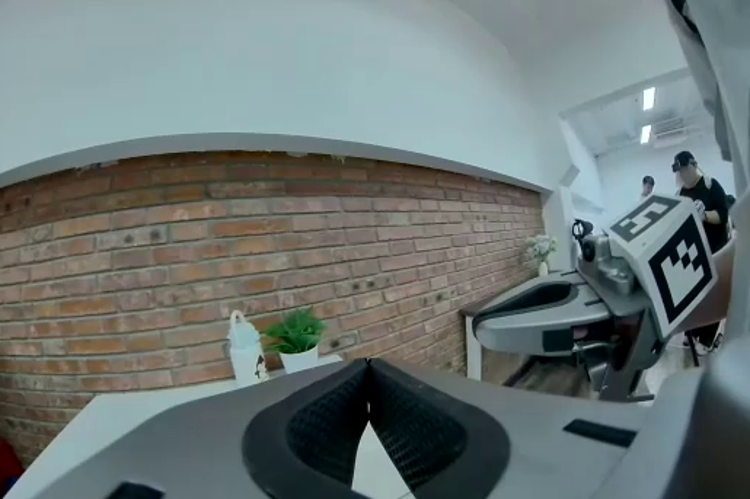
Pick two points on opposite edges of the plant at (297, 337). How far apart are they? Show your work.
Actual size ~ 10.2 cm
Endpoints: (285, 318), (306, 350)
Apparent size = sqrt((306 - 285)**2 + (350 - 318)**2) = 38 px
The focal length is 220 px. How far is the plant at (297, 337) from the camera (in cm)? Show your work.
Depth = focal length * actual size / apparent size = 220 * 10.2 / 38 = 59.1 cm
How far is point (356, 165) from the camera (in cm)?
81.8
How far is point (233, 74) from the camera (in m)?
0.485
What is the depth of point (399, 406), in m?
0.079
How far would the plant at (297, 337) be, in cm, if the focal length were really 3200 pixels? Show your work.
Depth = focal length * actual size / apparent size = 3200 * 10.2 / 38 = 858.9 cm
